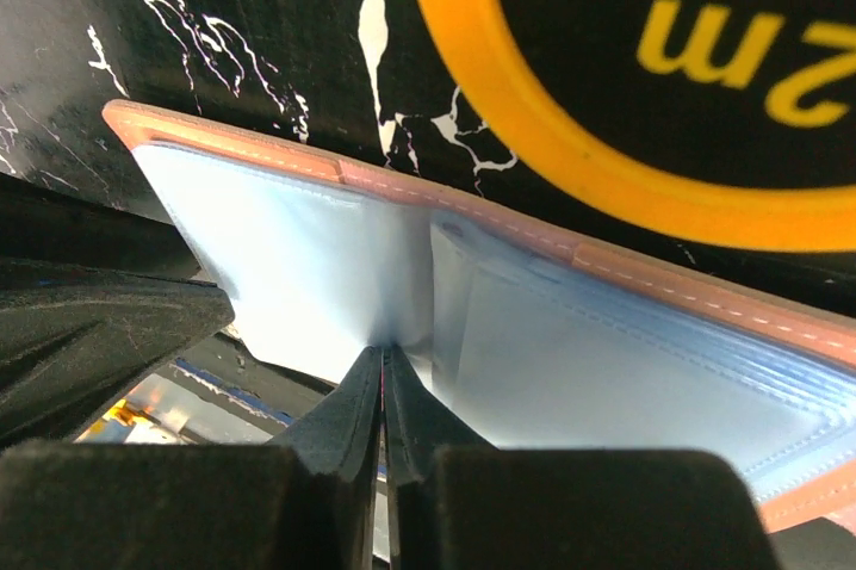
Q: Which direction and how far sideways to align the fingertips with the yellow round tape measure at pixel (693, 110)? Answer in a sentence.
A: Taken left-right from the claw, the yellow round tape measure at pixel (693, 110) is located 0.025 metres to the right.
